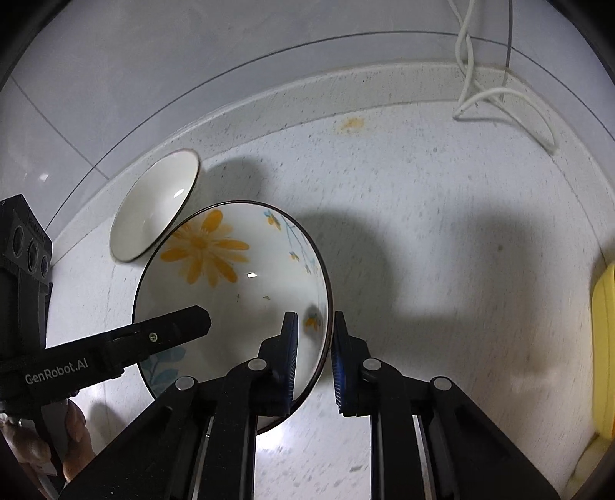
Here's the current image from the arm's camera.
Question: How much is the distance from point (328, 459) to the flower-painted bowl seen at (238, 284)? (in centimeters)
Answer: 13.7

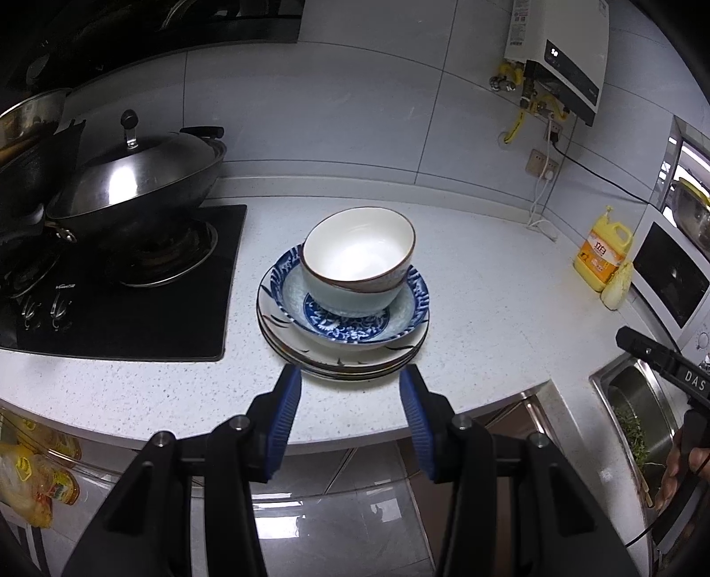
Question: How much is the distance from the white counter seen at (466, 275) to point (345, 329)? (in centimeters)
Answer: 29.4

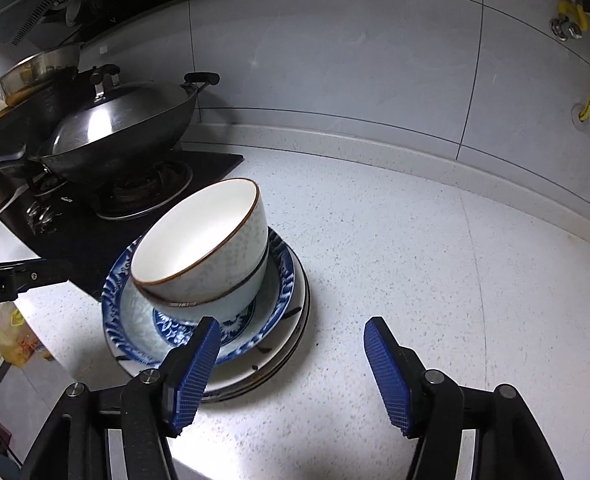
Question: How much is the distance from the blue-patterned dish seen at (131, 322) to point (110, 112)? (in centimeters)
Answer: 29.7

